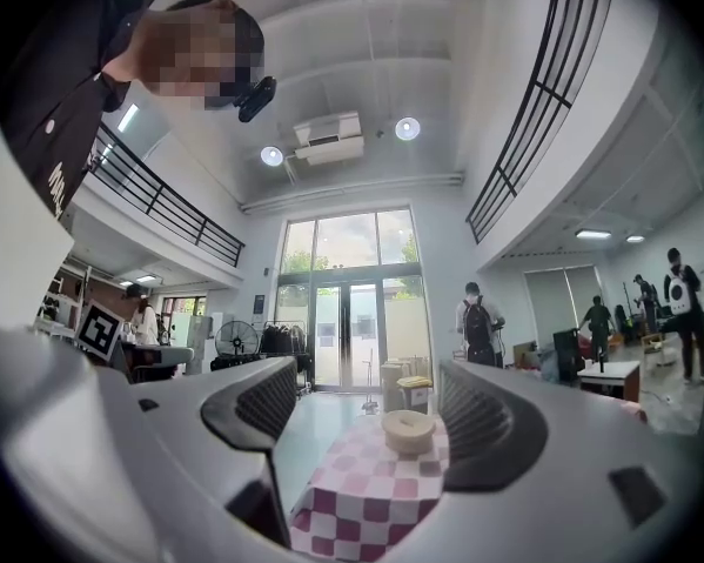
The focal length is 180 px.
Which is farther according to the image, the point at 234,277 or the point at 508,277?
the point at 234,277

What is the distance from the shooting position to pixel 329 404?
2.700 metres

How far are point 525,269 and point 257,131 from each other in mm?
7368

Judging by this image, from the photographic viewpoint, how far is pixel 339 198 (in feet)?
14.905

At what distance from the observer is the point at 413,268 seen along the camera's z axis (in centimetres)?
377.8

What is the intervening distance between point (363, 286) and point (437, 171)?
3.736m

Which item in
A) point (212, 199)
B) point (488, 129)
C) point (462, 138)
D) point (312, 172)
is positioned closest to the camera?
point (488, 129)

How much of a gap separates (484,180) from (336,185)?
338.9cm

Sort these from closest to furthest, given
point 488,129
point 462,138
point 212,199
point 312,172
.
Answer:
point 488,129 → point 462,138 → point 212,199 → point 312,172

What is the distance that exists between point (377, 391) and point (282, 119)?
649.2 centimetres

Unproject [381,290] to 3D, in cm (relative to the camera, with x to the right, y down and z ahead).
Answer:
(64.2, 20.8, 382.5)

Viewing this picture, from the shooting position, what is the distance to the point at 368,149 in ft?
13.319

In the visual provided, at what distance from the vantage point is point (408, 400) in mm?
1987

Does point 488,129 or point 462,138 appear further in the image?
point 462,138

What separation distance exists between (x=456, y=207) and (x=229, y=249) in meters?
5.954

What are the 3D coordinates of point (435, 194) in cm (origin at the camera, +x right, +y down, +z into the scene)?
(214.6, -226.1, 400.3)

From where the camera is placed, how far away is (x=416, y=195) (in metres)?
4.109

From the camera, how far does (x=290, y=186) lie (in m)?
4.858

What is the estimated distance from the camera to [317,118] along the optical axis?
2852mm

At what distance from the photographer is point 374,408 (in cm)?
233.3

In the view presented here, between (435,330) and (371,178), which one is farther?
(371,178)

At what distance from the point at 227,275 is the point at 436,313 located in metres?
4.847

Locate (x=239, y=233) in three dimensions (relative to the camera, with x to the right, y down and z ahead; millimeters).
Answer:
(-3275, -1363, 4585)
